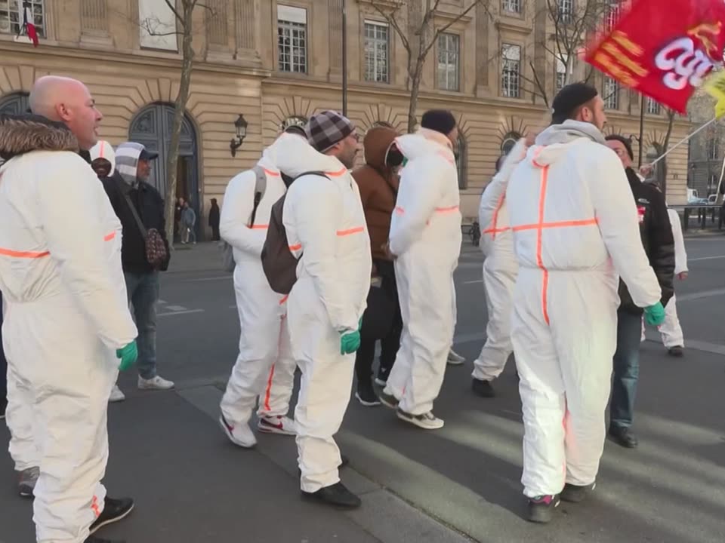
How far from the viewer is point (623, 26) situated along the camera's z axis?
4.26m

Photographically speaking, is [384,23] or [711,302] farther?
[384,23]

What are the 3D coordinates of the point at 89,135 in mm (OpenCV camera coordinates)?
(-1312, -655, 3436)

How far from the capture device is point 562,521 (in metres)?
3.34

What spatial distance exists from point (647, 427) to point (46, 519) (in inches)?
142

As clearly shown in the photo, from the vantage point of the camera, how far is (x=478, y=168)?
35.0m

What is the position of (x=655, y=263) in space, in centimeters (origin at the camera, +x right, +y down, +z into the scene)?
(181, -5, 435)

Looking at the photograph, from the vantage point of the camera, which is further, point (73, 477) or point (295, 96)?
point (295, 96)

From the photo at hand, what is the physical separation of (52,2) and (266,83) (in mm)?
8083

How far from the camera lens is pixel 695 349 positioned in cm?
688

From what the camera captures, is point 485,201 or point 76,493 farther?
point 485,201

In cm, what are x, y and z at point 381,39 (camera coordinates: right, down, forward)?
(82, -1033, 3158)

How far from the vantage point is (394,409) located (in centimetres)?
506

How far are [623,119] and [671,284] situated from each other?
131 ft

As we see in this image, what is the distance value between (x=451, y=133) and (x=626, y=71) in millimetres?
1179

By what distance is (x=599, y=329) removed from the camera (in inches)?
128

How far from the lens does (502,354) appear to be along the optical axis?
17.7 feet

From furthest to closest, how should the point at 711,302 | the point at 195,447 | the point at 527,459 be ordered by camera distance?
the point at 711,302
the point at 195,447
the point at 527,459

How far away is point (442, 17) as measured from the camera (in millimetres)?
32665

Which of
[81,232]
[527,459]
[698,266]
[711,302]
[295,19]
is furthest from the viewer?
[295,19]

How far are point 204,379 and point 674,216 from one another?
476 centimetres

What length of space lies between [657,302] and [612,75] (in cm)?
176

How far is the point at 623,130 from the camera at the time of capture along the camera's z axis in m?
41.6
